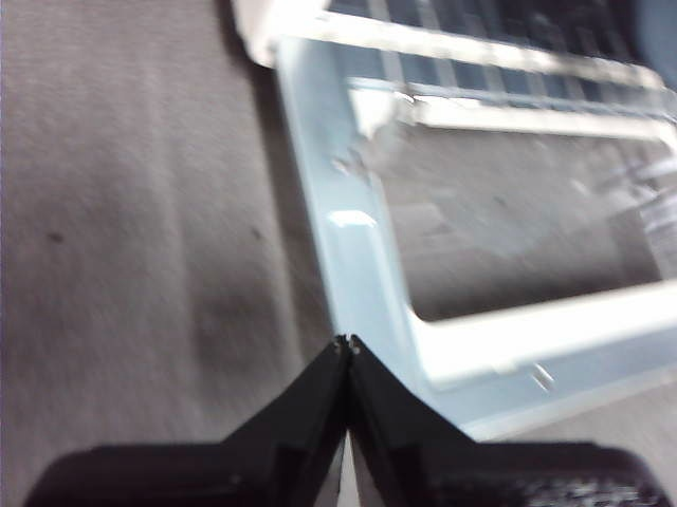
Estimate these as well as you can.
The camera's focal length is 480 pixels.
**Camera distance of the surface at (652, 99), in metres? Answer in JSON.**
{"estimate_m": 0.323}

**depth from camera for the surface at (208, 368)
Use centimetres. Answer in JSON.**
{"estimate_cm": 19.1}

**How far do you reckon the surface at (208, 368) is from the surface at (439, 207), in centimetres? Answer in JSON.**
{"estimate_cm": 15.0}

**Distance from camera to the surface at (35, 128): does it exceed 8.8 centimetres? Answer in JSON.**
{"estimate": true}

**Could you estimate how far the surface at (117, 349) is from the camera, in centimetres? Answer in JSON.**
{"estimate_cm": 18.1}

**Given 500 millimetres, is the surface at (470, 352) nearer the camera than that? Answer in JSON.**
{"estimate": true}

